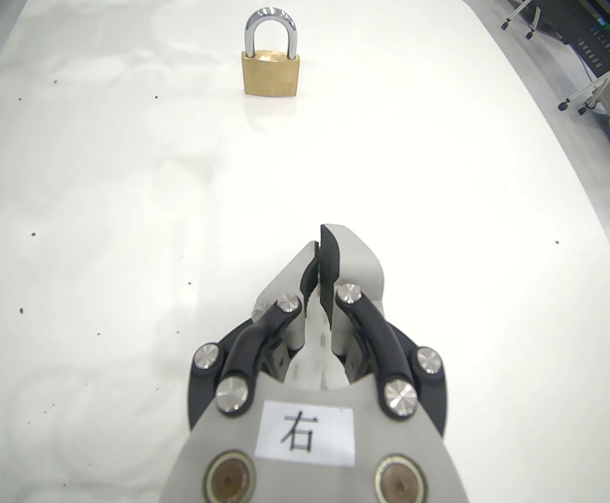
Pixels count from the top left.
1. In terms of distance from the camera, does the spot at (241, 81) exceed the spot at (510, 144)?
no
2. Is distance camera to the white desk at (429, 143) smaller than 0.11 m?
no
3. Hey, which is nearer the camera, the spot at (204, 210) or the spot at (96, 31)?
It looks like the spot at (204, 210) is nearer.
